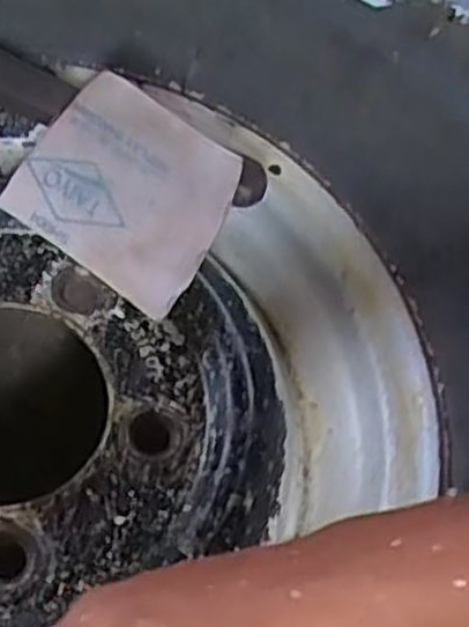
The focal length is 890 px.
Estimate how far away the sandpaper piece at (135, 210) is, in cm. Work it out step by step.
Endpoints: (42, 134), (206, 254)
Physical span ≈ 11.4 cm
Span in pixels = √((206 - 42)² + (254 - 134)²) = 203 px
Distance = focal length × physical span / span in pixels = 890 × 11.4 / 203 = 50.0 cm
